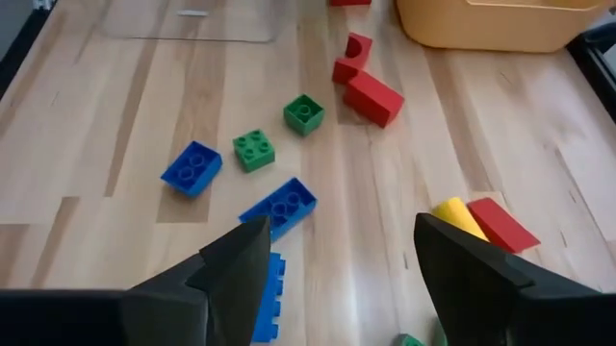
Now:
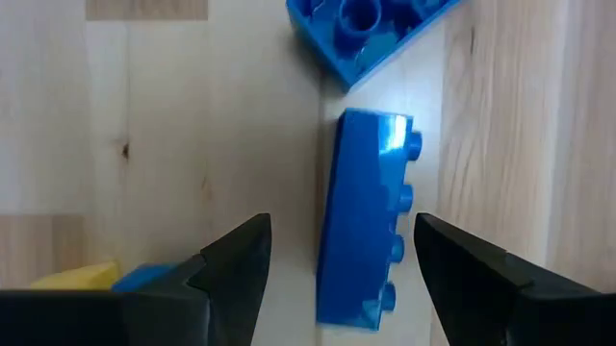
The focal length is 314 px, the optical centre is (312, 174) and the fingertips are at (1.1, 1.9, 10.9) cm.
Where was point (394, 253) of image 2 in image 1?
[275, 311]
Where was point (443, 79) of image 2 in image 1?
[303, 244]
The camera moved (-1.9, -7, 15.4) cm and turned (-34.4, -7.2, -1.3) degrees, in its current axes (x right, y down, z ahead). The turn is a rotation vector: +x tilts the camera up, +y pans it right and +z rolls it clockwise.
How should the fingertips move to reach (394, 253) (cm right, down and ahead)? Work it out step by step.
Same point in image 1: (275, 311)
Lens distortion: small
Corrected for the turn = (275, 311) rotated by (34.4, 7.2, 1.3) degrees = (316, 113)
Disparity in y = 113 − 253 = -140 px
Pixels from centre = 113 − 174 = -61 px
Depth = (focal length × move down − pixels from centre × move ahead) ÷ disparity = (314 × (-7) − (-61) × 15.4) ÷ (-140) = (-2198 − (-939.4)) ÷ (-140) = -1258.6 ÷ (-140) = 9.0 cm
Right of the camera = (x − centre x) × depth ÷ focal length = (394 − 312) × 9.0 ÷ 314 = 2.4 cm
Down from the camera = (y − centre y) × depth ÷ focal length = (253 − 174) × 9.0 ÷ 314 = 2.3 cm
From the fingertips = (right, down, depth) − fingertips = (2.4, 2.3, 9.0) − (1.1, 1.9, 10.9) = (1.3, 0.4, -1.9) cm
Between the fingers? yes
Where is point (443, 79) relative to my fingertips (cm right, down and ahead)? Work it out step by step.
Same point in image 1: (303, 244)
Lens distortion: small
Corrected for the turn = (303, 244) rotated by (34.4, 7.2, 1.3) degrees = (345, 48)
Disparity in x = 345 − 443 = -98 px
Pixels from centre = 345 − 312 = 33 px
Depth = (focal length × move right − pixels from centre × move ahead) ÷ disparity = (314 × (-1.9) − 33 × 15.4) ÷ (-98) = (-596.6 − 508.2) ÷ (-98) = -1104.8 ÷ (-98) = 11.3 cm
Right of the camera = (x − centre x) × depth ÷ focal length = (443 − 312) × 11.3 ÷ 314 = 4.7 cm
Down from the camera = (y − centre y) × depth ÷ focal length = (79 − 174) × 11.3 ÷ 314 = -3.4 cm
From the fingertips = (right, down, depth) − fingertips = (4.7, -3.4, 11.3) − (1.1, 1.9, 10.9) = (3.6, -5.3, 0.4) cm
Between the fingers? no
